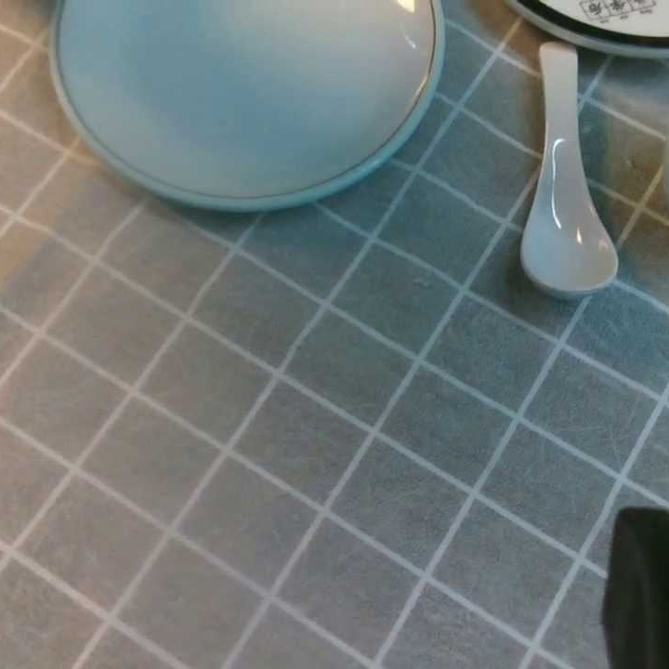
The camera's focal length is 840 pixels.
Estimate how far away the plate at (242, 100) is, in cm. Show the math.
Actual span ≈ 16.3 cm
Edge pixels: (62, 105), (426, 105)
Span in pixels = 426 − 62 = 364 px
Distance = focal length × actual span / span in pixels = 840 × 16.3 / 364 = 37.6 cm
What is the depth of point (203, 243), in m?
0.379
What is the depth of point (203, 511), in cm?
34.3
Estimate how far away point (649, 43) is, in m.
0.394
